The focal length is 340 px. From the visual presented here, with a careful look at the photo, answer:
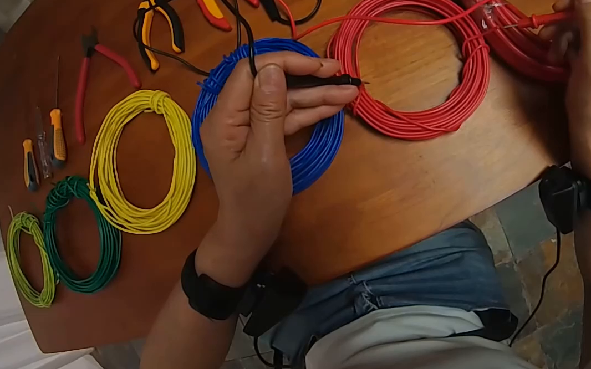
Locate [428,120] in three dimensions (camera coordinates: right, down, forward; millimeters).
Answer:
(103, -49, 248)

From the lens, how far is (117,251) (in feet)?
1.113

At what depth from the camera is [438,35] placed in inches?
10.27

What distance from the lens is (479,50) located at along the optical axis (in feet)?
0.773

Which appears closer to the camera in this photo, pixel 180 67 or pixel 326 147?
pixel 326 147

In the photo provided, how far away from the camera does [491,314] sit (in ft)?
1.201

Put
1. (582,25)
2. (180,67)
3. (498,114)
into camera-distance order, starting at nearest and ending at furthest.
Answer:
1. (582,25)
2. (498,114)
3. (180,67)

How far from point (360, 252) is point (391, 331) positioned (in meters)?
0.142

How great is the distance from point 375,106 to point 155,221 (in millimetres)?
226

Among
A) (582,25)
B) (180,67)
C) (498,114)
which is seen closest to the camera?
(582,25)

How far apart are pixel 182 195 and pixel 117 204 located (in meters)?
0.088

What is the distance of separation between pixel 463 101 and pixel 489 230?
0.828 metres

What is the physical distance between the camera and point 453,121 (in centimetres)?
24.5

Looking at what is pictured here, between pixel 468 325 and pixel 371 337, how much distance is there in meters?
0.120

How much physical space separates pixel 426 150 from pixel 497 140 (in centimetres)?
6.5

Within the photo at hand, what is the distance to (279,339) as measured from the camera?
1.692 ft

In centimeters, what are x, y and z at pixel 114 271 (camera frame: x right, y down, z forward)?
(-20.8, 10.2, 34.1)

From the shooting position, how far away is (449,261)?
0.416 metres

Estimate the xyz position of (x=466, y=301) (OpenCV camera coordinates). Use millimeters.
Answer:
(204, 151, 367)

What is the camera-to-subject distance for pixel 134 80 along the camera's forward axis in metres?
0.335

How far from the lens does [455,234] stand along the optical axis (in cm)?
44.1

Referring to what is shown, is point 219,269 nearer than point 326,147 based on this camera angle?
Yes
